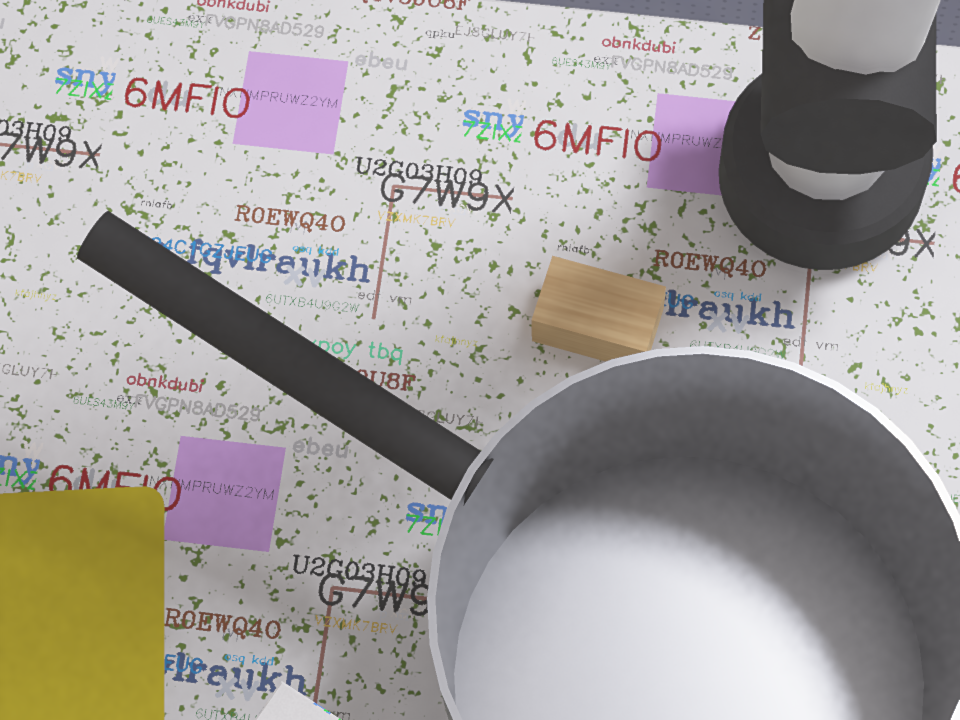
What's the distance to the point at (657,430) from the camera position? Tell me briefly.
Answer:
Somewhere near 1062 mm.
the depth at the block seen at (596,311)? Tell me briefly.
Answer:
1095 mm, roughly.
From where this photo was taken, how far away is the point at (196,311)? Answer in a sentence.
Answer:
The depth is 979 mm.
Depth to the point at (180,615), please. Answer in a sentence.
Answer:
The camera is 1077 mm from the point at (180,615).
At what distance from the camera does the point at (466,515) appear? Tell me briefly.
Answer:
994 mm or so.
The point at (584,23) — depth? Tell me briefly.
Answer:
Approximately 1170 mm.
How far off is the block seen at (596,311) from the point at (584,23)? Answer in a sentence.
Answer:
It comes to 149 mm.
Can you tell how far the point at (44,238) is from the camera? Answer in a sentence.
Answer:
It's roughly 1139 mm from the lens.
